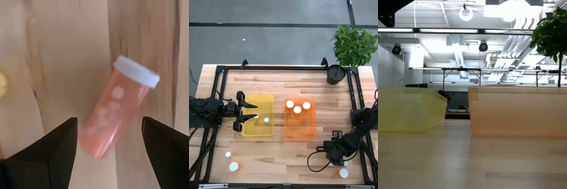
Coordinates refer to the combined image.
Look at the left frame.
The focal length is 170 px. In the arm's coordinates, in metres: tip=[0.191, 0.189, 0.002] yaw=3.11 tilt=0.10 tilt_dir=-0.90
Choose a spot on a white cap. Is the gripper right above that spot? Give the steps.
White cap: at (136, 72)
Going straight down, the gripper lands at: (113, 121)
Gap right in the image ≈ 0.013 m
Gap up in the image ≈ 0.032 m
Image right, in the arm's axes = (cos(yaw), sin(yaw)) = (cos(3.11), sin(3.11)) = (-1.000, 0.032)
Image up, in the arm's axes = (-sin(yaw), cos(yaw)) = (-0.032, -1.000)
Move = gap right * image right + gap up * image up = 0.013 * (-1.000, 0.032) + 0.032 * (-0.032, -1.000) = (-0.014, -0.032) m
Target = tip + move = (0.191, 0.189) + (-0.014, -0.032) = (0.177, 0.157) m
Distance to move = sqrt((-0.014)^2 + (-0.032)^2) = 0.035 m
Lined up (within 0.02 m)? 0.035 >= 0.02, so no
